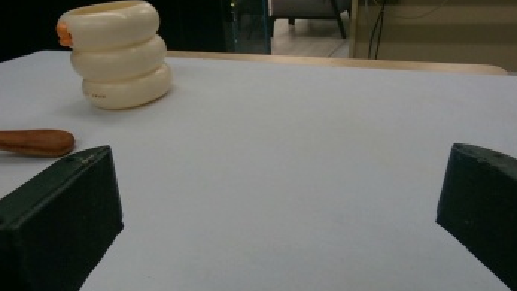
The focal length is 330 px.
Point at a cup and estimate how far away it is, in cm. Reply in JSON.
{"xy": [108, 32], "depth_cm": 31.3}
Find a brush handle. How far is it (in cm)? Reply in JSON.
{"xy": [42, 142], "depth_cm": 27.9}
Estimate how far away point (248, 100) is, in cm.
35.5
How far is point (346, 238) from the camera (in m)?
0.180
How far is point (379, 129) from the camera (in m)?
0.274
